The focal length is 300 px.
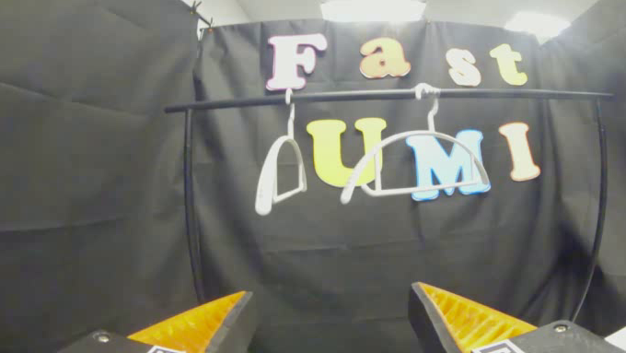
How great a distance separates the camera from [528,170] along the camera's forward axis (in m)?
1.100

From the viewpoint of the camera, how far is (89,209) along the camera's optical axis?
721 mm

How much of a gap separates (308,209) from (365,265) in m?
0.344

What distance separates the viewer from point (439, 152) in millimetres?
1184

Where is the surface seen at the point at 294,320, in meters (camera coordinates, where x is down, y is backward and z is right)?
(0.679, -1.088, -0.081)

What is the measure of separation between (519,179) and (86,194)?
5.511 feet

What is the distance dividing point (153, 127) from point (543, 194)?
5.648 ft

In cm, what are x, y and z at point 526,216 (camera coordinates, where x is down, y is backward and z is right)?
(24.0, -108.7, 96.7)

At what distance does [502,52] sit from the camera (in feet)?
3.978

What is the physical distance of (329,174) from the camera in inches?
47.87

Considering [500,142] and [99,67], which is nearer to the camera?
[99,67]

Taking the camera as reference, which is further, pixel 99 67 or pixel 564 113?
pixel 564 113

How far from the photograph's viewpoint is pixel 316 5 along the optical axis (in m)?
2.814

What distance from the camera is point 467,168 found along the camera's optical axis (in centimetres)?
115.6

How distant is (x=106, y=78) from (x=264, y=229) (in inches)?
34.52

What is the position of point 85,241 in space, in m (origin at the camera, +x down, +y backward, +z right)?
(0.254, -0.686, -0.695)

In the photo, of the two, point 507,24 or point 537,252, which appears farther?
point 507,24

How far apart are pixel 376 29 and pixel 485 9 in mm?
2474

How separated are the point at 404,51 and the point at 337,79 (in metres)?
0.388

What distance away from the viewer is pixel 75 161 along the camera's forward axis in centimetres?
67.5

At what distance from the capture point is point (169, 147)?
108.8 cm

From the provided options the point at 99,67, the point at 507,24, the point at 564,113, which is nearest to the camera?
the point at 99,67

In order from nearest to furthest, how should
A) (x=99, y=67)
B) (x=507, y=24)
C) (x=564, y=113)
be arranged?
(x=99, y=67), (x=564, y=113), (x=507, y=24)
